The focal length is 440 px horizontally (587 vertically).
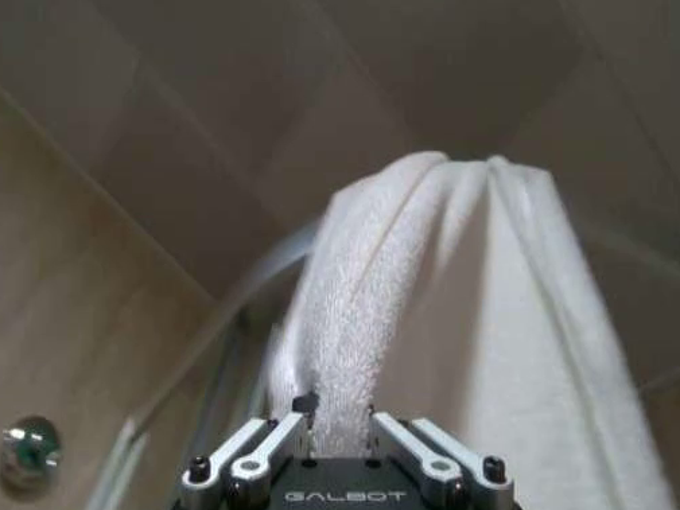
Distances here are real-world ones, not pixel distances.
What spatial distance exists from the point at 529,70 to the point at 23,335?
970 mm

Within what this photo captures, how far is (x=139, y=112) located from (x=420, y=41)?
584mm

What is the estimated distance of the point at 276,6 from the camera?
787 mm

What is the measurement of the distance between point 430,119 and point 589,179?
0.308m

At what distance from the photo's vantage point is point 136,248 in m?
1.018

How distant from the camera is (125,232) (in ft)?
3.324

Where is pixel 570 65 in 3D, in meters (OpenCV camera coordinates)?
(0.388, -0.241, 0.774)

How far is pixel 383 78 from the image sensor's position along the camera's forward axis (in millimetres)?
820

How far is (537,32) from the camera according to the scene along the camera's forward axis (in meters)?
0.758

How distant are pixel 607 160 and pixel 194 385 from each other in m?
0.794

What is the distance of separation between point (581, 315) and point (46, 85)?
1.047 metres

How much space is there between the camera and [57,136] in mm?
959

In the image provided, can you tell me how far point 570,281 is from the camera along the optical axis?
355 millimetres

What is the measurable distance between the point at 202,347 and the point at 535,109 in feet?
2.147

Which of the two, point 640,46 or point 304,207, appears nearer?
point 640,46

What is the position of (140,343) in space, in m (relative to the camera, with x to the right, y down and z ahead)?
(-0.435, 0.145, 0.923)

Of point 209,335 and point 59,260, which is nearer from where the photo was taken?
point 209,335

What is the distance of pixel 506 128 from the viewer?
833 mm

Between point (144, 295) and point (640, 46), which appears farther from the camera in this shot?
point (144, 295)

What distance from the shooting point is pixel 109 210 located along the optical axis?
3.306 feet

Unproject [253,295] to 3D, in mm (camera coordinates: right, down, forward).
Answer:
(-122, 42, 608)
